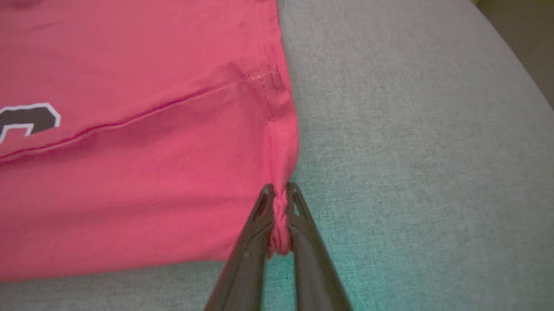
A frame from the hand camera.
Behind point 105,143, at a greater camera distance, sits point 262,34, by 4.1 cm.
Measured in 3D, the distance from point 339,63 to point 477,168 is 11.7 cm.
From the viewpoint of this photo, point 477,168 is 13.6 cm away.
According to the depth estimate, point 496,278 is 11.3 cm from the camera.
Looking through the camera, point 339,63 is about 15.6 cm away.
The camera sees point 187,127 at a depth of 12.1 cm.
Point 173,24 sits 15.6 cm from the camera.
